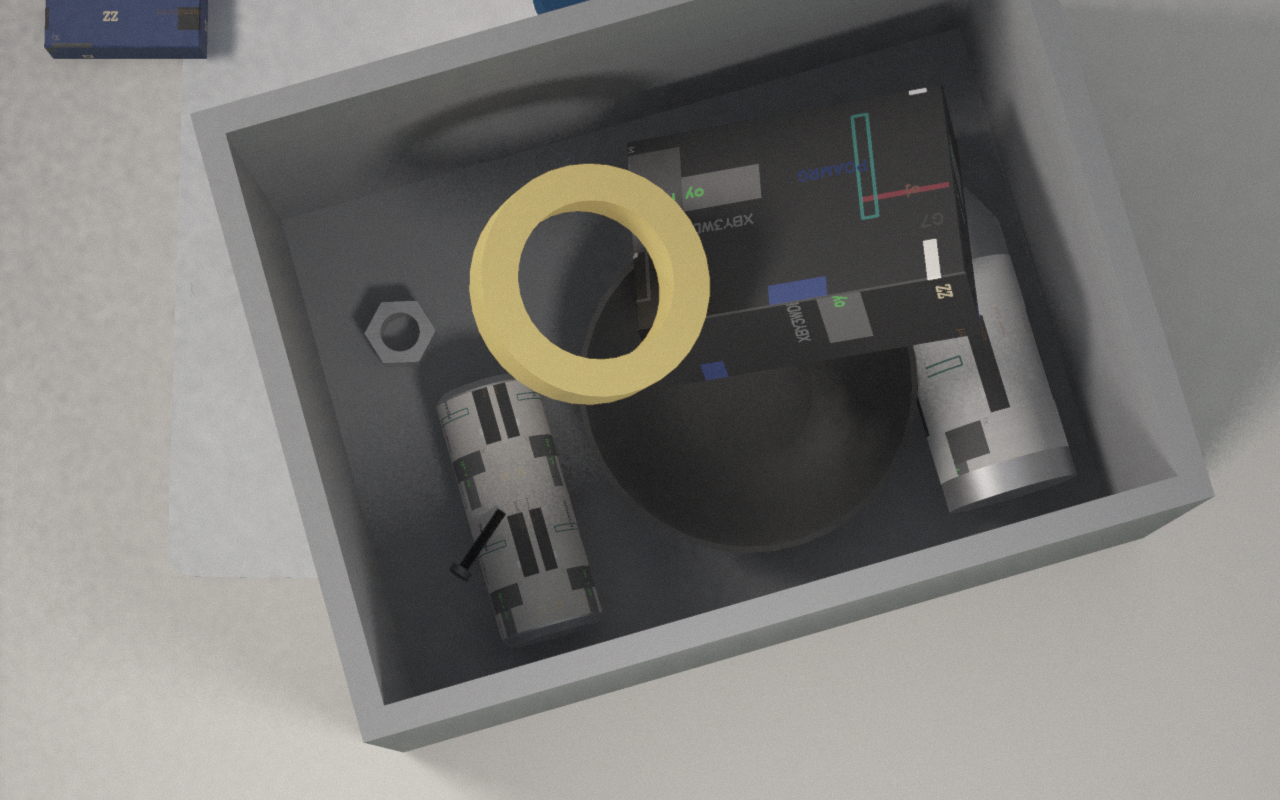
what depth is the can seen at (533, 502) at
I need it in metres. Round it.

1.6 m

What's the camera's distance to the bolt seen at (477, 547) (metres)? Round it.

1.6 m

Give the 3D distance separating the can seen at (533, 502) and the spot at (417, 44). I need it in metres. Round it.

0.3 m

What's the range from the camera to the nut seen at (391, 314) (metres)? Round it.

1.7 m

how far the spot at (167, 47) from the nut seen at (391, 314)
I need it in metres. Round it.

0.2 m

